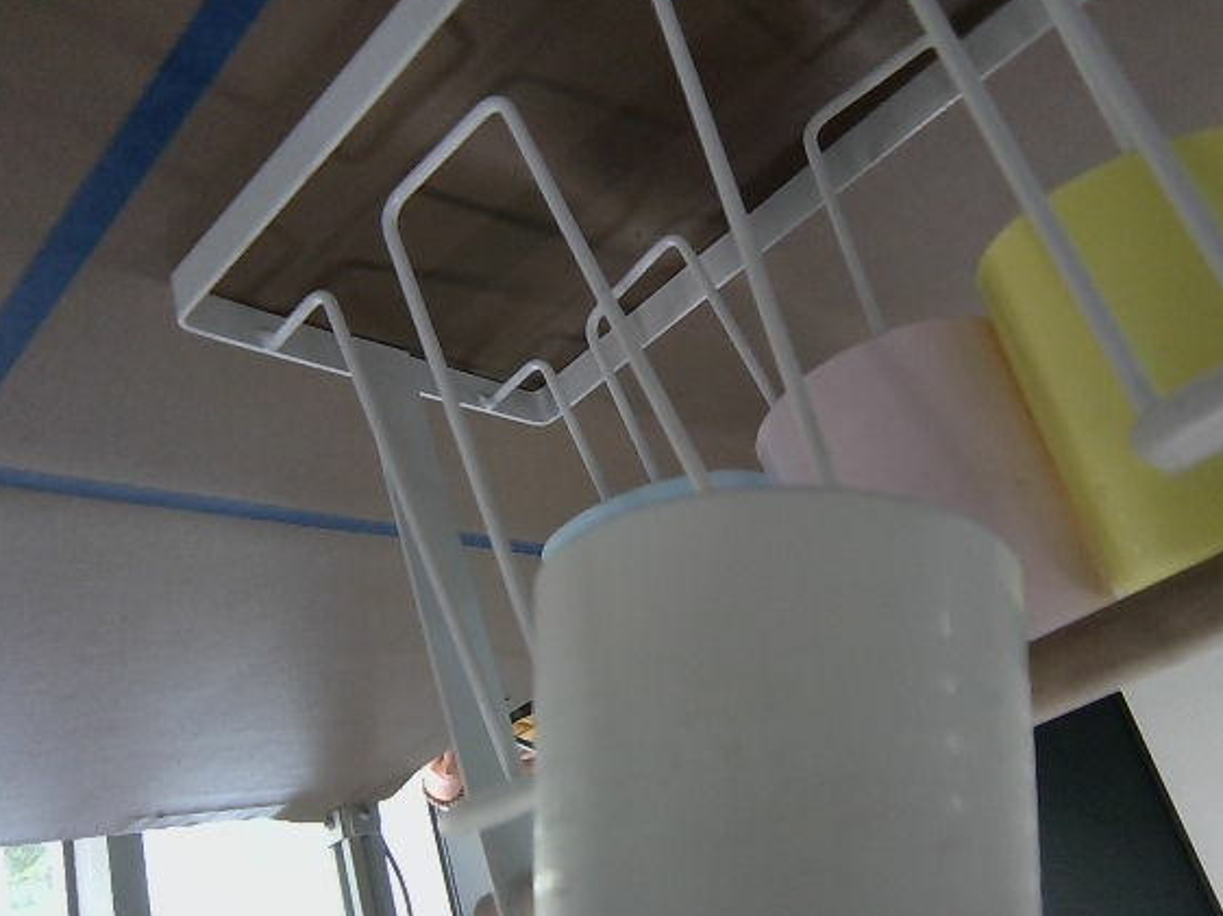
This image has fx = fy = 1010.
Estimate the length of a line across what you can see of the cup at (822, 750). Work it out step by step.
Physical span ≈ 5.7 cm
Edge pixels: (540, 750), (1032, 750)
Span in pixels = 1032 - 540 = 492 px
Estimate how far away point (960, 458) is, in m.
0.223
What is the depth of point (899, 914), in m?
0.097
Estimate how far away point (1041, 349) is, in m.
0.212
